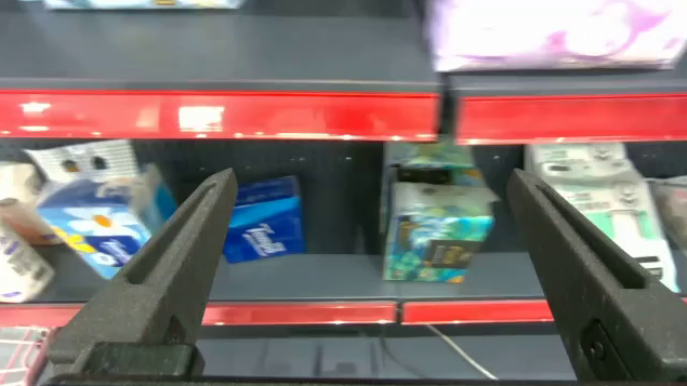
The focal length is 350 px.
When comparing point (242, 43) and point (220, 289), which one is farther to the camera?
point (220, 289)

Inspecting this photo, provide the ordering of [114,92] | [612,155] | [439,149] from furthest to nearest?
[612,155]
[439,149]
[114,92]

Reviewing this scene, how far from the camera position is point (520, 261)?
2.128 ft

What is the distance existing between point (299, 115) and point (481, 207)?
0.980ft

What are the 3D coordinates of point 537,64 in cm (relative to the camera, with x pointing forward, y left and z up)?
(30.4, -16.5, 10.9)

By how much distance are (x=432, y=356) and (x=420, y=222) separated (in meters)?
0.564

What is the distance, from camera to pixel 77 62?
12.70 inches

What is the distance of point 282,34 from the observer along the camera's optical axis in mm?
360

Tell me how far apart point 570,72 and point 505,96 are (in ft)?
0.226

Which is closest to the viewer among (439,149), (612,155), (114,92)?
(114,92)

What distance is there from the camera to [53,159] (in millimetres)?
495

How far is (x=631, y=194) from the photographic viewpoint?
0.622 metres

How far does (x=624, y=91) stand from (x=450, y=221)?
0.242 m

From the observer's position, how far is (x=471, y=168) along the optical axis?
1.750 ft

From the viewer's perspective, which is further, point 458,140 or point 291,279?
point 291,279

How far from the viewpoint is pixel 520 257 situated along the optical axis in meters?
0.653

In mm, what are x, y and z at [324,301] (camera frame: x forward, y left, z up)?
(608, 32, -184)

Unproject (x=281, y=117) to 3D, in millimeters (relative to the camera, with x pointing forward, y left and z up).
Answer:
(305, 52, 64)

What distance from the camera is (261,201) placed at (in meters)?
0.554

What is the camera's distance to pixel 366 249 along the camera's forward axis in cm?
67.0

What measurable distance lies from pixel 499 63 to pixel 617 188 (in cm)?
48.3

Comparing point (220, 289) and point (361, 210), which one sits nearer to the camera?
point (220, 289)

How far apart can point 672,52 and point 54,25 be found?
58.4 centimetres
